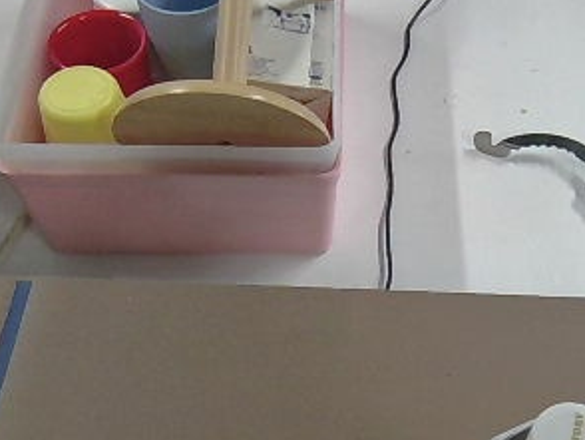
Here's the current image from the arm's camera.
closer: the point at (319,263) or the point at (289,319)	the point at (289,319)
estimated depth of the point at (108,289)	60.9 centimeters
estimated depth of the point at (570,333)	56.7 centimeters
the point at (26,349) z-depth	58.4 centimeters
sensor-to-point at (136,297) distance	60.3 centimeters
